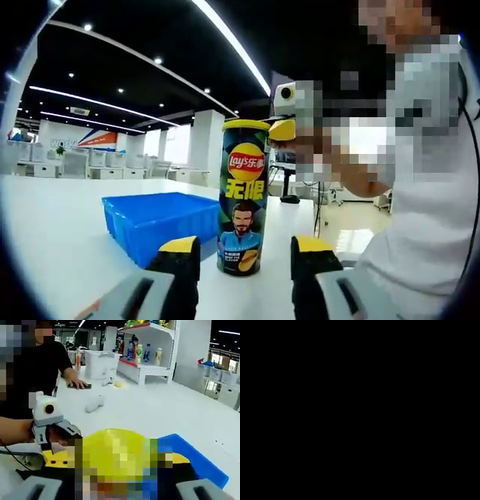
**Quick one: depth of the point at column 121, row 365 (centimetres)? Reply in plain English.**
In this image, the depth of the point at column 121, row 365 is roughly 132.9 cm.

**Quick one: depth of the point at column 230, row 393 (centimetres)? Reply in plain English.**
In this image, the depth of the point at column 230, row 393 is roughly 162.2 cm.

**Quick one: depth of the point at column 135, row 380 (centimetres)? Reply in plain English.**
In this image, the depth of the point at column 135, row 380 is roughly 111.7 cm.

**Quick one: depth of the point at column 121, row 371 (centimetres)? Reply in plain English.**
In this image, the depth of the point at column 121, row 371 is roughly 136.3 cm.

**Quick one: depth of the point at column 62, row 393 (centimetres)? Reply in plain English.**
In this image, the depth of the point at column 62, row 393 is roughly 75.2 cm.

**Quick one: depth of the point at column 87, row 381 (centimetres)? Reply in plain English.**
In this image, the depth of the point at column 87, row 381 is roughly 102.0 cm.

